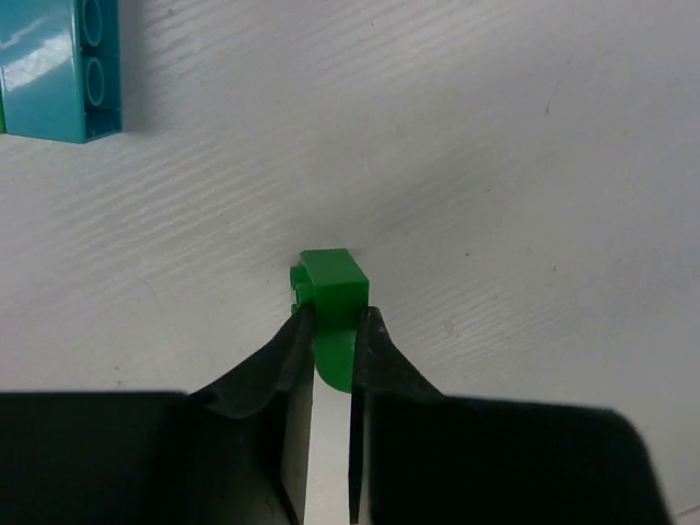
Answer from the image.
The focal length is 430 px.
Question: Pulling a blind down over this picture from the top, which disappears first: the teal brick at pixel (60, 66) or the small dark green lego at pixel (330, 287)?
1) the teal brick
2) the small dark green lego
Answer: 1)

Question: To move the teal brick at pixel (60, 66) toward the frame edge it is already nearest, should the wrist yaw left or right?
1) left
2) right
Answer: 2)

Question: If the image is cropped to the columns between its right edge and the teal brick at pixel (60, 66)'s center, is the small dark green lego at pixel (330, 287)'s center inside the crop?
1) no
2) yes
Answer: 2)

